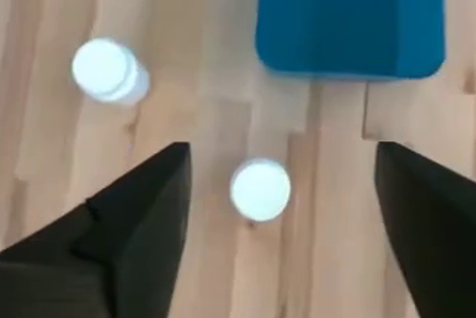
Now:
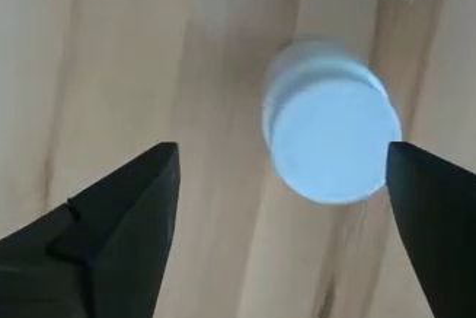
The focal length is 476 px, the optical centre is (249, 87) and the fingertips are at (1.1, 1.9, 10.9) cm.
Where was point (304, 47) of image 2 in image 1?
[252, 160]
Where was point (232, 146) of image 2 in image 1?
[218, 219]
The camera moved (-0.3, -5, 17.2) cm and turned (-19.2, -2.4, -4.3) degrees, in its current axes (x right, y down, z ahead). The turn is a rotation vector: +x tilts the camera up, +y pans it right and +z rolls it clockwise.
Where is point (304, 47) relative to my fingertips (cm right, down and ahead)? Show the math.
In image 1: (252, 160)
Lens distortion: small
Corrected for the turn = (252, 160) rotated by (19.2, 2.4, 4.3) degrees = (273, 0)
Parallax in y = 0 - 47 = -47 px
Pixels from centre = 0 - 87 = -87 px
Depth = (focal length * move down - pixels from centre * move ahead) / parallax = (476 * (-5) - (-87) * 17.2) / (-47) = (-2380 - (-1496.4)) / (-47) = -883.6 / (-47) = 18.8 cm
Right of the camera = (x - centre x) * depth / focal length = (304 - 249) * 18.8 / 476 = 2.2 cm
Down from the camera = (y - centre y) * depth / focal length = (47 - 87) * 18.8 / 476 = -1.6 cm
Offset = (right, down, depth) - fingertips = (2.2, -1.6, 18.8) - (1.1, 1.9, 10.9) = (1.1, -3.5, 7.9) cm
Between the fingers? no
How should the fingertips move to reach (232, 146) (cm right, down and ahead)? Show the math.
In image 1: (218, 219)
Lens distortion: small
Corrected for the turn = (218, 219) rotated by (19.2, 2.4, 4.3) degrees = (235, 54)
Parallax in y = 54 - 146 = -92 px
Pixels from centre = 54 - 87 = -33 px
Depth = (focal length * move down - pixels from centre * move ahead) / parallax = (476 * (-5) - (-33) * 17.2) / (-92) = (-2380 - (-567.6)) / (-92) = -1812.4 / (-92) = 19.7 cm
Right of the camera = (x - centre x) * depth / focal length = (232 - 249) * 19.7 / 476 = -0.7 cm
Down from the camera = (y - centre y) * depth / focal length = (146 - 87) * 19.7 / 476 = 2.4 cm
Offset = (right, down, depth) - fingertips = (-0.7, 2.4, 19.7) - (1.1, 1.9, 10.9) = (-1.8, 0.5, 8.8) cm
Between the fingers? no
